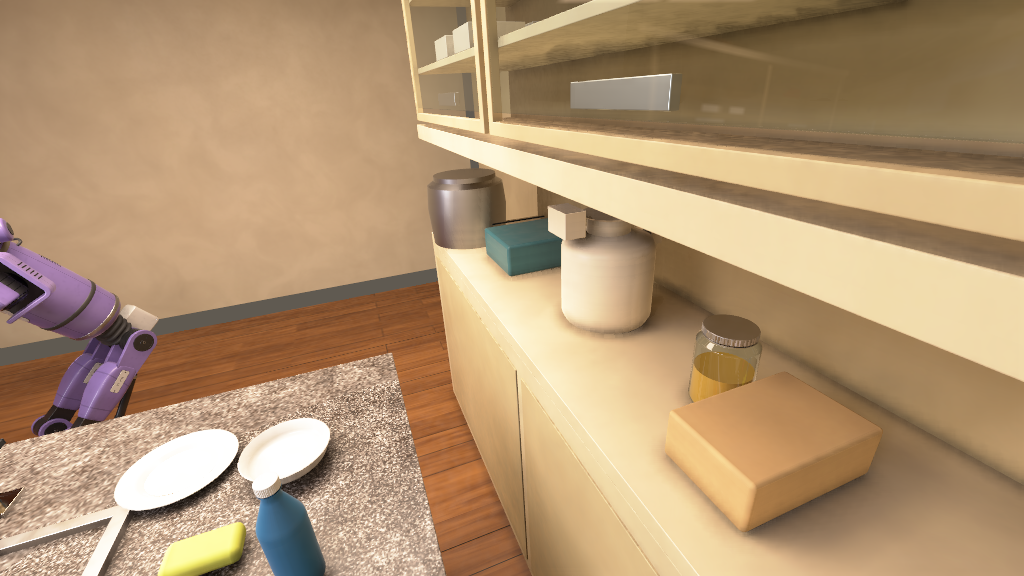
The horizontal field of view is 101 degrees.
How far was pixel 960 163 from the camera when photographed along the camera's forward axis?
0.53m

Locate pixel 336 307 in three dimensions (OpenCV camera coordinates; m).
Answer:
(-1.520, 0.169, 3.710)

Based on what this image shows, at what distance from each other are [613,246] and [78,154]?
13.280 ft

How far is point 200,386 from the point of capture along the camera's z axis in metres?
2.76

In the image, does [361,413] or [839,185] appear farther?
[361,413]

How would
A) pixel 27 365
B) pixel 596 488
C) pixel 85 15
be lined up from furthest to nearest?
pixel 27 365 → pixel 85 15 → pixel 596 488

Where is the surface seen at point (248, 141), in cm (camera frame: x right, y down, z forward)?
(-212.2, -118.0, 345.0)

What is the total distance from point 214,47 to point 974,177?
4.18 metres

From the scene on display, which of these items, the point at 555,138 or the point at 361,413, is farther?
the point at 361,413

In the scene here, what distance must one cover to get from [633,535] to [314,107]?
3844 mm

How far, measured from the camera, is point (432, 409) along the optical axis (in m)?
2.43

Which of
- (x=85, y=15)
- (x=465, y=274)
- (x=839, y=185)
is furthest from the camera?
(x=85, y=15)

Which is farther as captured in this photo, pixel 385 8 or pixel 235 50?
pixel 385 8

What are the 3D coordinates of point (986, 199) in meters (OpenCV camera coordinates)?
(0.272, -0.051, 0.246)

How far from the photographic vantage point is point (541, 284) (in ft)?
4.95

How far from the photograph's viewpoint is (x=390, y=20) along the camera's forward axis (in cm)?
349.5

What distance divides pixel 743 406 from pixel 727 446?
11.2 centimetres

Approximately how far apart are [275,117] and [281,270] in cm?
130.9

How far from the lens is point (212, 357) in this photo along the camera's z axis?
3.07 m

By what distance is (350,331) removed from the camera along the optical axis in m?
3.31

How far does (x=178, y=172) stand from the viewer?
3360mm

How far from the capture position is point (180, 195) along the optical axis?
11.220ft

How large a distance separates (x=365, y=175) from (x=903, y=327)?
13.244 feet
